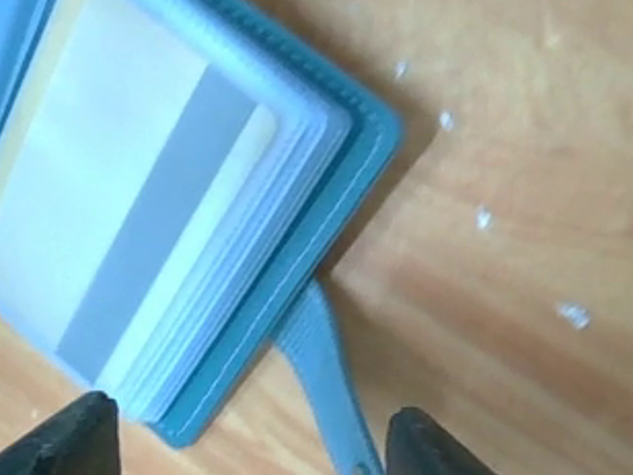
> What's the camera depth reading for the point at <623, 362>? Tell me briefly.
174 millimeters.
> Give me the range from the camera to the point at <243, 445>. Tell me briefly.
It's 215 millimeters away.
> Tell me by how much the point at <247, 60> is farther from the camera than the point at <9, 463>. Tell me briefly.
That's about 65 millimeters.
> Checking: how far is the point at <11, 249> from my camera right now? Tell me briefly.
212 millimeters from the camera.
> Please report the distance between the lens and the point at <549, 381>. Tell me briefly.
181 millimeters.
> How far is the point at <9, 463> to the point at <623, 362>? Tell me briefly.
It comes to 119 millimeters.
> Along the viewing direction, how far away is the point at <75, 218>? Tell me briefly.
The depth is 201 millimeters.
